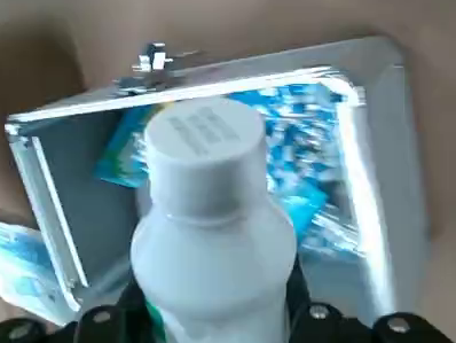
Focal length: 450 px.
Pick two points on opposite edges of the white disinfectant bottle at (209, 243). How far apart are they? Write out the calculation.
Real size ≈ 4.3 cm
Edges: (132, 243), (296, 243)
Size in the image = 296 - 132 = 164 px
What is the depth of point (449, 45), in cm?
27.5
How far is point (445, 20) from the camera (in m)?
0.272
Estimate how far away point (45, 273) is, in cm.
53.9
